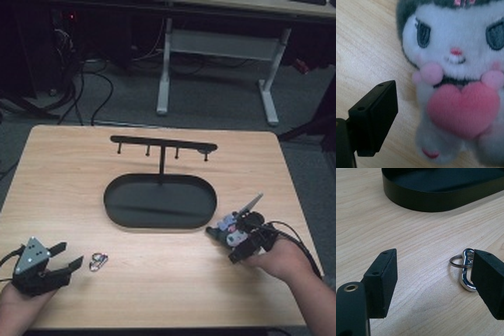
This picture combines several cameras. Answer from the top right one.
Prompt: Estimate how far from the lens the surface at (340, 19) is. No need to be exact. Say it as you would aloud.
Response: five inches

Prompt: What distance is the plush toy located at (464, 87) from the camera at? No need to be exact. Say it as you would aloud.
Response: three inches

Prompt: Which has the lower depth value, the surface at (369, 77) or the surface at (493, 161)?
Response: the surface at (493, 161)

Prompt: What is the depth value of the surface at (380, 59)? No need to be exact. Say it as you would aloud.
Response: five inches

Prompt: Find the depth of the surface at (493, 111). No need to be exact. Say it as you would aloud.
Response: three inches

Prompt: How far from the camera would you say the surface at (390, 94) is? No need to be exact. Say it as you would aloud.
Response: three inches

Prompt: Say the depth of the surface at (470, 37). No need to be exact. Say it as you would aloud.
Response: three inches

